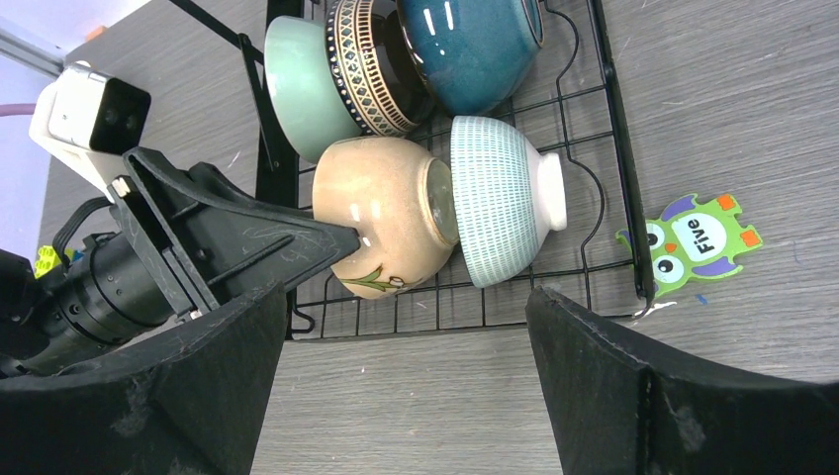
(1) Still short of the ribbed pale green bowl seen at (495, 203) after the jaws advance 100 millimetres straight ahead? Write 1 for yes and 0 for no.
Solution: 0
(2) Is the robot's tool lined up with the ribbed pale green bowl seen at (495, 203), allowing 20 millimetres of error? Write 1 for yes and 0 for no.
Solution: 0
